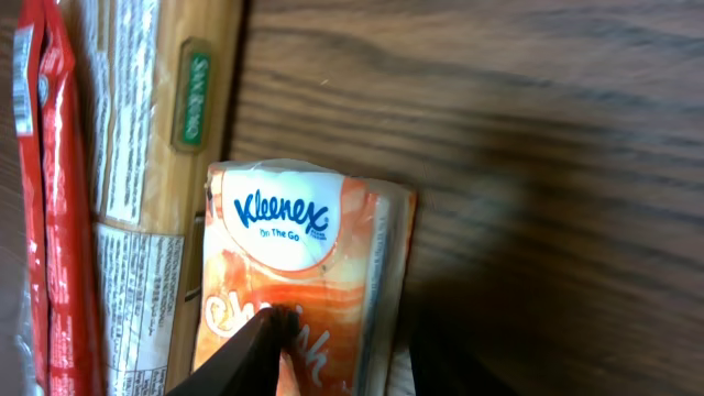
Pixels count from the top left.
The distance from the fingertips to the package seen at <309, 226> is 3.2 centimetres.
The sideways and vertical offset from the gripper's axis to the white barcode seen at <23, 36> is 9.9 centimetres to the left and 7.0 centimetres up.
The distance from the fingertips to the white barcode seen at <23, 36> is 13.0 centimetres.
